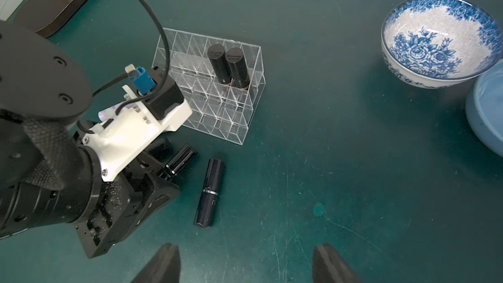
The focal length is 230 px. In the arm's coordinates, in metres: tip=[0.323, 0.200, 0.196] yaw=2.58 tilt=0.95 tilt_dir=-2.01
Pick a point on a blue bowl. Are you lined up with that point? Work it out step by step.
Blue bowl: pixel (494, 113)
Where the gripper would land if lowered vertically: (269, 256)
Offset right in the picture ≈ 0.268 m
Offset up in the picture ≈ 0.140 m
Picture right, in the arm's axes = (cos(yaw), sin(yaw)) = (cos(2.58), sin(2.58)) = (-0.846, 0.533)
Picture up, in the arm's axes = (-sin(yaw), cos(yaw)) = (-0.533, -0.846)
Move = offset right · picture right + offset up · picture up = 0.268 · (-0.846, 0.533) + 0.140 · (-0.533, -0.846) = (-0.301, 0.024) m
Goal = tip + move = (0.323, 0.200) + (-0.301, 0.024) = (0.022, 0.224) m
Distance to move = √((-0.301)² + 0.024²) = 0.302 m
Lined up (within 0.02 m)? 0.302 ≥ 0.02, so no
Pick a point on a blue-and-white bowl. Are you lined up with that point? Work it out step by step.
Blue-and-white bowl: pixel (442, 37)
Where the gripper would land if lowered vertically: (269, 256)
Offset right in the picture ≈ 0.236 m
Offset up in the picture ≈ 0.237 m
Picture right, in the arm's axes = (cos(yaw), sin(yaw)) = (cos(2.58), sin(2.58)) = (-0.846, 0.533)
Picture up, in the arm's axes = (-sin(yaw), cos(yaw)) = (-0.533, -0.846)
Move = offset right · picture right + offset up · picture up = 0.236 · (-0.846, 0.533) + 0.237 · (-0.533, -0.846) = (-0.326, -0.075) m
Goal = tip + move = (0.323, 0.200) + (-0.326, -0.075) = (-0.003, 0.125) m
Distance to move = √((-0.326)² + (-0.075)²) = 0.335 m
Lined up (within 0.02 m)? 0.335 ≥ 0.02, so no
